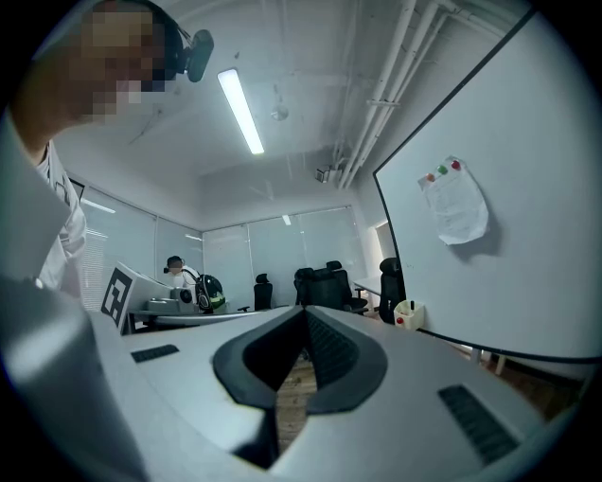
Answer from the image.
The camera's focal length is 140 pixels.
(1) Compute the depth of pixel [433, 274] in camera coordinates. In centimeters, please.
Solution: 46.7
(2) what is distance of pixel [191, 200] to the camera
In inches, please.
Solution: 108.1
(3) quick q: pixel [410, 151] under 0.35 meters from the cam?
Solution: Nope
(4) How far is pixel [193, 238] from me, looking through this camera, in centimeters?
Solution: 273.5
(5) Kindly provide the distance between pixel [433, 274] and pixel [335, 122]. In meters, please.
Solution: 2.892
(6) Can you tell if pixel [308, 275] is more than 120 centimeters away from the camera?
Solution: Yep
